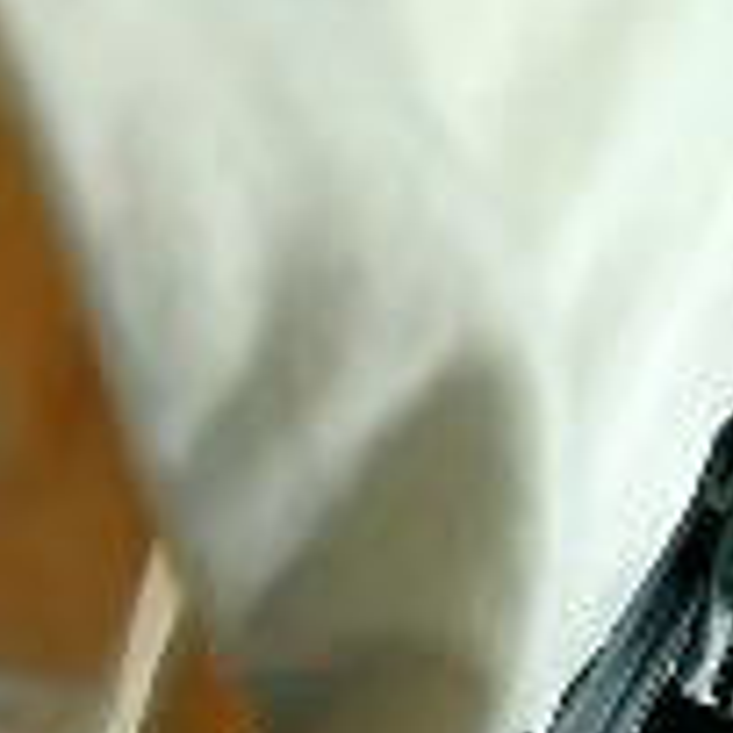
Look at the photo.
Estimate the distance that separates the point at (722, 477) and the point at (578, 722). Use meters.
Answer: 0.21
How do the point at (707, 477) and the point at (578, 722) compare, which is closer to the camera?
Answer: point at (578, 722)
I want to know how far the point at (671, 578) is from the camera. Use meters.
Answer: 0.96
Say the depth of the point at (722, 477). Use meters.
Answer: 0.98
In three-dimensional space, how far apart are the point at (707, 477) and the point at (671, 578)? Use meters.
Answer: 0.06
